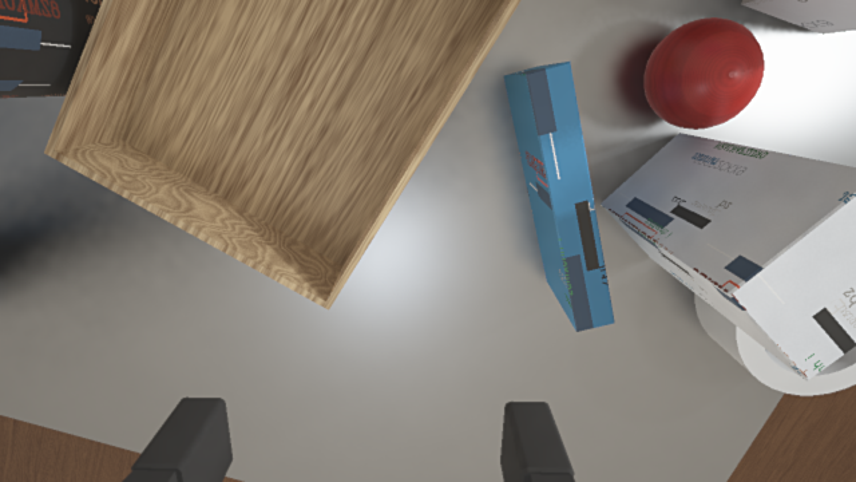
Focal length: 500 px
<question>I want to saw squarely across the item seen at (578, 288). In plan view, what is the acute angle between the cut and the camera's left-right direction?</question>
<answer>16°.</answer>
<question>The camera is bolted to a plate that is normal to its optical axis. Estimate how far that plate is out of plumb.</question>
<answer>72°.</answer>
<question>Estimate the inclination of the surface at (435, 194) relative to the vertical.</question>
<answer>90°.</answer>
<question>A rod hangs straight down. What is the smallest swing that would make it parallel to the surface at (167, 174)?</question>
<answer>1°.</answer>
